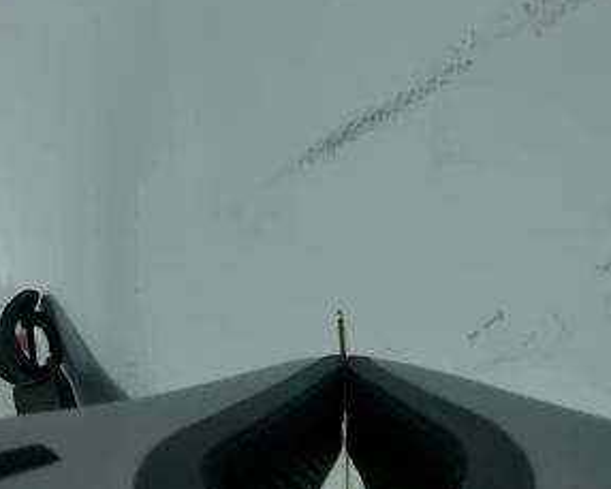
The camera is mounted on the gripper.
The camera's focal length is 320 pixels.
[request] Determine whether the surface at [180, 221] is located at a distance greater than 70cm from the camera. (Y/N)
[reply] N.
[request] Checking: how far is the surface at [562, 16] from my camera right now?
[reply] About 10cm.
[request] How far off is the surface at [276, 116] from the surface at [562, 16]?
[reply] About 17cm.
[request] What's the range from the camera to the surface at [276, 116]?
[reply] About 19cm.
[request] Next, the distance between the surface at [186, 188] and the surface at [180, 221].
[reply] About 3cm.
